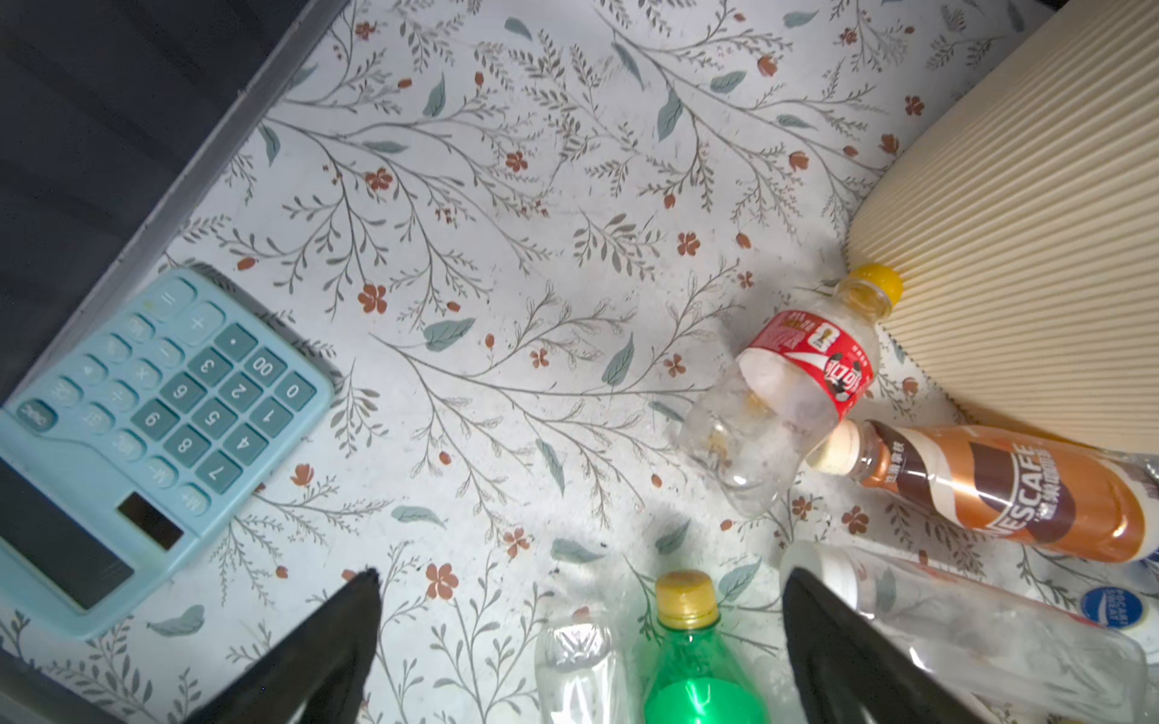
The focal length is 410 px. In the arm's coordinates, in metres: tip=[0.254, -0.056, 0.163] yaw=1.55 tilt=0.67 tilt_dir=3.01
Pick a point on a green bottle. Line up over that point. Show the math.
Green bottle: at (690, 658)
Where the gripper would land: (554, 506)
Gap right in the image ~ 0.066 m
Gap up in the image ~ -0.063 m
Image right, in the arm's axes = (cos(yaw), sin(yaw)) = (cos(1.55), sin(1.55)) = (0.021, 1.000)
Image up, in the arm's axes = (-sin(yaw), cos(yaw)) = (-1.000, 0.021)
Move = gap right * image right + gap up * image up = 0.066 * (0.021, 1.000) + (-0.063) * (-1.000, 0.021) = (0.064, 0.065) m
New position = tip + move = (0.254, -0.056) + (0.064, 0.065) = (0.318, 0.009) m
Distance to move = sqrt(0.064**2 + 0.065**2) = 0.091 m
Already lined up (within 0.02 m)? 0.091 >= 0.02, so no
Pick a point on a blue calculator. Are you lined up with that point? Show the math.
Blue calculator: at (137, 426)
Where the gripper would land: (554, 506)
Gap right in the image ~ -0.217 m
Gap up in the image ~ 0.043 m
Image right, in the arm's axes = (cos(yaw), sin(yaw)) = (cos(1.55), sin(1.55)) = (0.021, 1.000)
Image up, in the arm's axes = (-sin(yaw), cos(yaw)) = (-1.000, 0.021)
Move = gap right * image right + gap up * image up = -0.217 * (0.021, 1.000) + 0.043 * (-1.000, 0.021) = (-0.048, -0.216) m
New position = tip + move = (0.254, -0.056) + (-0.048, -0.216) = (0.206, -0.272) m
Distance to move = sqrt((-0.048)**2 + (-0.216)**2) = 0.221 m
Lined up (within 0.02 m)? 0.221 >= 0.02, so no
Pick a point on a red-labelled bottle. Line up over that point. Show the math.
Red-labelled bottle: at (803, 376)
Where the gripper would land: (554, 506)
Gap right in the image ~ 0.123 m
Gap up in the image ~ 0.066 m
Image right, in the arm's axes = (cos(yaw), sin(yaw)) = (cos(1.55), sin(1.55)) = (0.021, 1.000)
Image up, in the arm's axes = (-sin(yaw), cos(yaw)) = (-1.000, 0.021)
Move = gap right * image right + gap up * image up = 0.123 * (0.021, 1.000) + 0.066 * (-1.000, 0.021) = (-0.063, 0.124) m
New position = tip + move = (0.254, -0.056) + (-0.063, 0.124) = (0.191, 0.068) m
Distance to move = sqrt((-0.063)**2 + 0.124**2) = 0.139 m
Already lined up (within 0.02 m)? 0.139 >= 0.02, so no
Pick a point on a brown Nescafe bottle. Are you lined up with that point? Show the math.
Brown Nescafe bottle: at (1016, 495)
Where the gripper would land: (554, 506)
Gap right in the image ~ 0.236 m
Gap up in the image ~ 0.009 m
Image right, in the arm's axes = (cos(yaw), sin(yaw)) = (cos(1.55), sin(1.55)) = (0.021, 1.000)
Image up, in the arm's axes = (-sin(yaw), cos(yaw)) = (-1.000, 0.021)
Move = gap right * image right + gap up * image up = 0.236 * (0.021, 1.000) + 0.009 * (-1.000, 0.021) = (-0.004, 0.236) m
New position = tip + move = (0.254, -0.056) + (-0.004, 0.236) = (0.250, 0.180) m
Distance to move = sqrt((-0.004)**2 + 0.236**2) = 0.236 m
Lined up (within 0.02 m)? 0.236 >= 0.02, so no
